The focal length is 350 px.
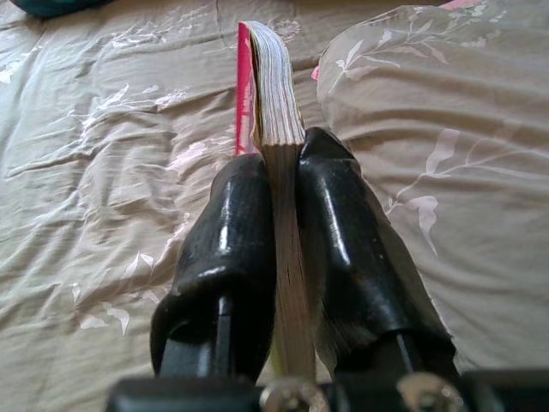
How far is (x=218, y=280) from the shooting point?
0.071m

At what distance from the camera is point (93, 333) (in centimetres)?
39.2

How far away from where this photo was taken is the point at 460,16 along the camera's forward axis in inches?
17.70

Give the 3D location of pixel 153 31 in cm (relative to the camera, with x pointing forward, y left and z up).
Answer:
(77.2, 26.5, 39.1)

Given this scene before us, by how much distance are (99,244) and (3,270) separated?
13.1cm

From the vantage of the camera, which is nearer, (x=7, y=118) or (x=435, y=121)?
(x=435, y=121)

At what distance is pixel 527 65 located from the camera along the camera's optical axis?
37.1 cm

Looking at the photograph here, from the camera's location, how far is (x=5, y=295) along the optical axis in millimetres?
433

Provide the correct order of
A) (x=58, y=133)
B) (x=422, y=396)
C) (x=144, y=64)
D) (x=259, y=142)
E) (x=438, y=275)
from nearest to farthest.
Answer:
(x=422, y=396), (x=259, y=142), (x=438, y=275), (x=58, y=133), (x=144, y=64)

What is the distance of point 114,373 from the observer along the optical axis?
364mm

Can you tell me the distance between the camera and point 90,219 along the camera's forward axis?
1.609 feet

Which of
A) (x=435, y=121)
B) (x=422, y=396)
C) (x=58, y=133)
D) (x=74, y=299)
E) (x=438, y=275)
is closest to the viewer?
(x=422, y=396)

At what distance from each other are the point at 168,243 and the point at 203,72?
0.378 metres

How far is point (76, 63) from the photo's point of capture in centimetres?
73.7

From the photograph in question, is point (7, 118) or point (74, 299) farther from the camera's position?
point (7, 118)

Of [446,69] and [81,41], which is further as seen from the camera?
[81,41]

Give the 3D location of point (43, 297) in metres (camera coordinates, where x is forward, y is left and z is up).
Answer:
(0.426, 0.284, -0.119)

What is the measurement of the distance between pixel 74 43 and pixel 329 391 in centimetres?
95.9

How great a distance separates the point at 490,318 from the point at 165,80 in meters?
0.643

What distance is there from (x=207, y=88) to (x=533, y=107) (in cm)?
49.8

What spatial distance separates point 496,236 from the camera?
0.285 meters

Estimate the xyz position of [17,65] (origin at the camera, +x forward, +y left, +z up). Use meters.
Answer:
(0.769, 0.570, 0.310)
